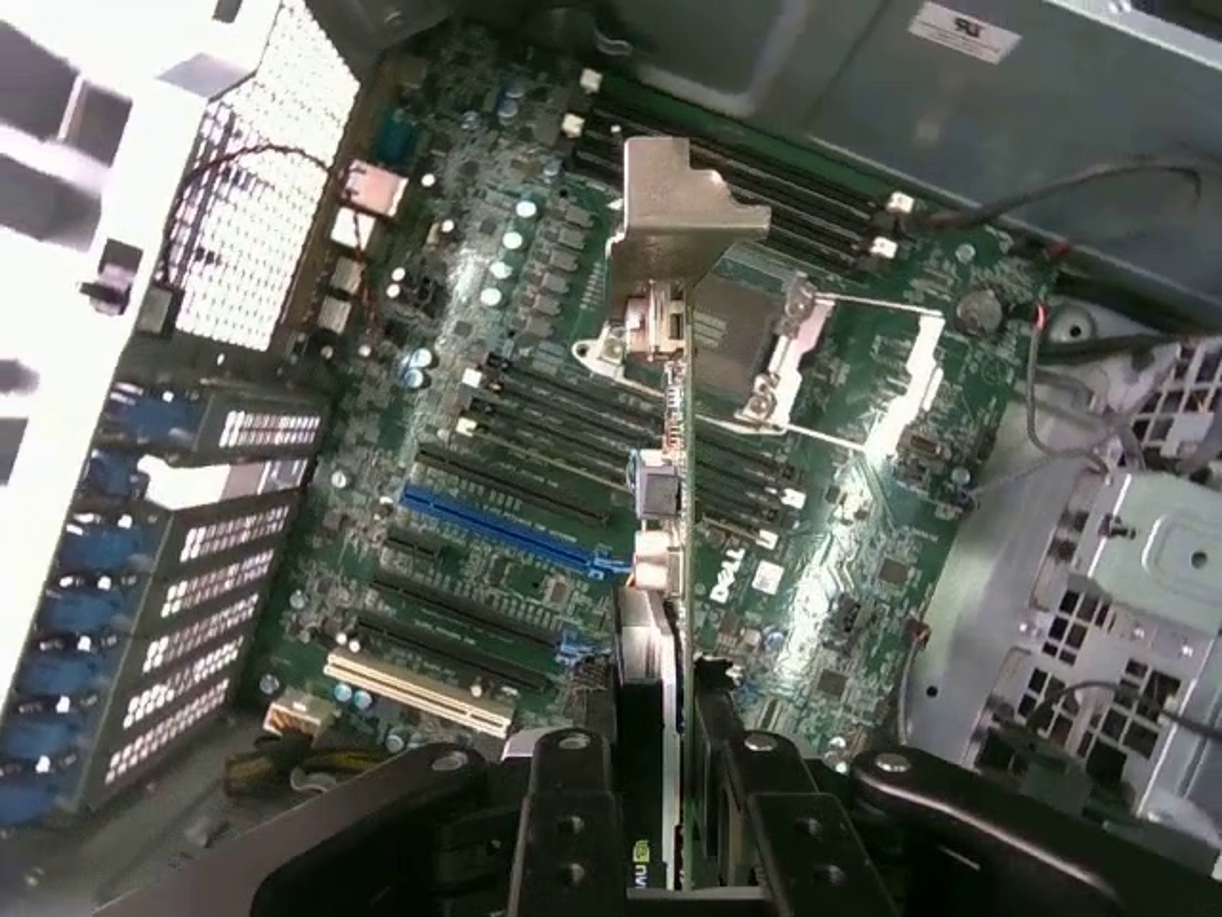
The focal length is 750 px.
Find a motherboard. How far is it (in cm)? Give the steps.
Location: (455, 568)
Edge pixels: (304, 341), (941, 566)
Span in pixels = √((941 - 304)² + (566 - 341)²) = 676 px
Real span ≈ 30.2 cm
Depth = focal length · real span / span in pixels = 750 · 30.2 / 676 = 33.5 cm
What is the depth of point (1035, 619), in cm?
35.8
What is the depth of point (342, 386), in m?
0.34
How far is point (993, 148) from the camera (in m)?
0.28
